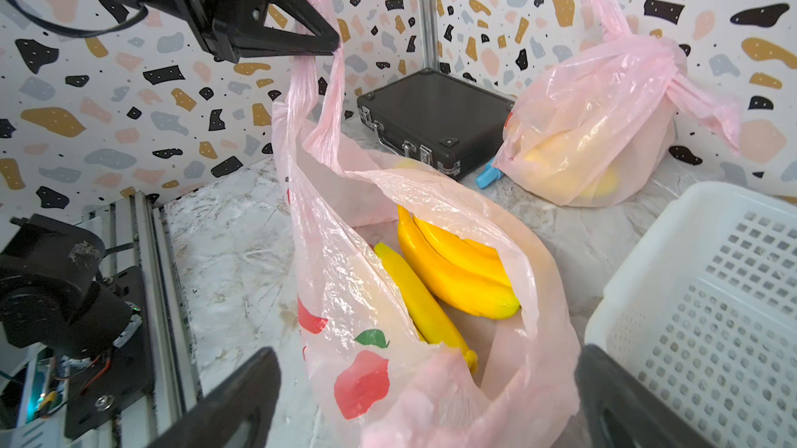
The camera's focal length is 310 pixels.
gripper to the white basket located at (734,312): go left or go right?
right

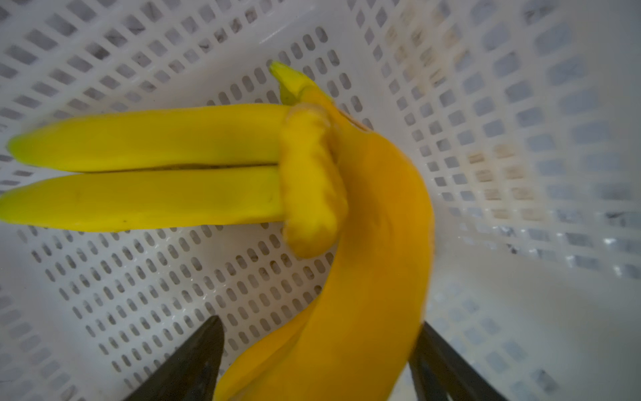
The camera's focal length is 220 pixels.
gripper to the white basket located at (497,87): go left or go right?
right

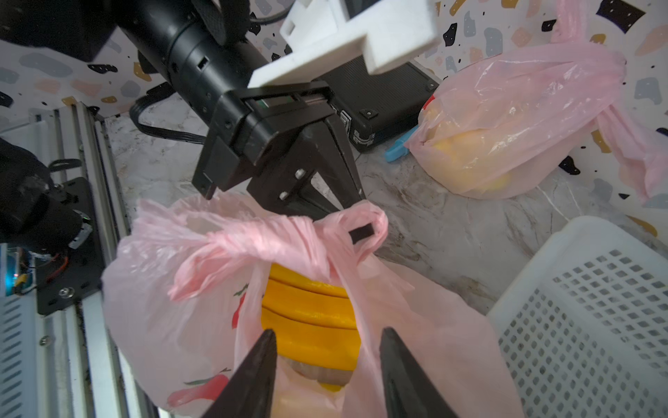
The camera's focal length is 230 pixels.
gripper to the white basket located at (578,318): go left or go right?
right

